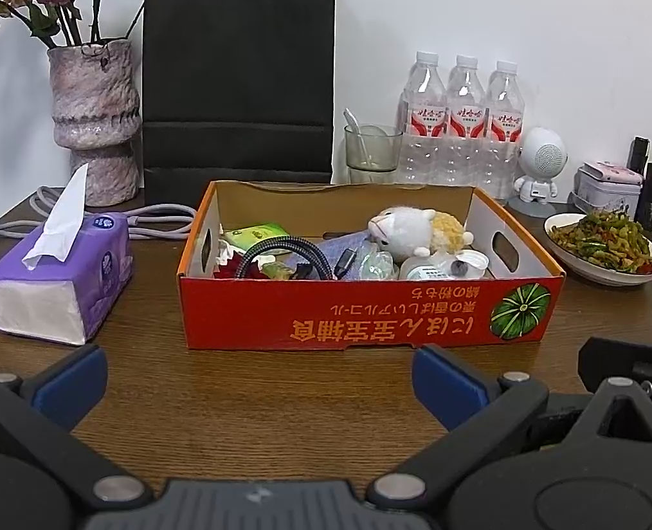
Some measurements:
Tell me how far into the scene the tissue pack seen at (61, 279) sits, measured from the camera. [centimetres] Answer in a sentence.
It's roughly 34.0 cm from the lens.

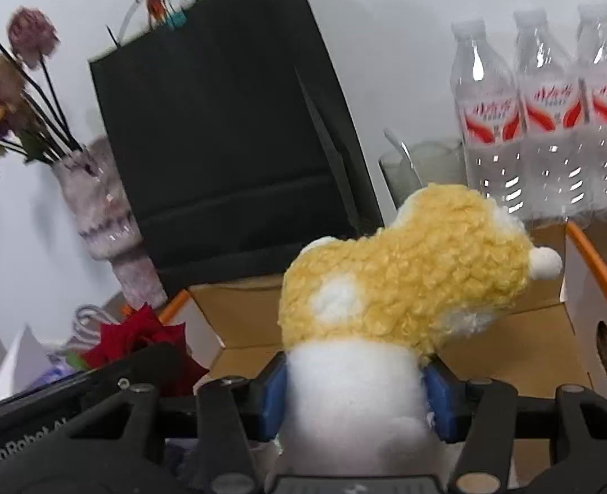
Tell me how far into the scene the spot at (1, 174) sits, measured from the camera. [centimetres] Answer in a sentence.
It's roughly 74.8 cm from the lens.

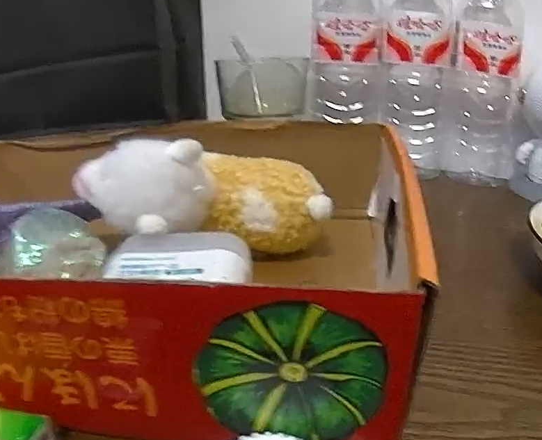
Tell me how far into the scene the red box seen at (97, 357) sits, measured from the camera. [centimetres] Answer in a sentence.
It's roughly 15.8 cm from the lens.

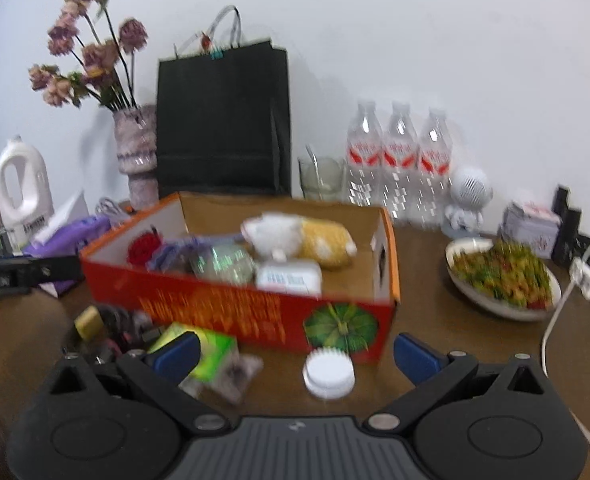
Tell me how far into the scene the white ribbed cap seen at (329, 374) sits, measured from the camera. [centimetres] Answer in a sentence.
It's roughly 20.9 cm from the lens.

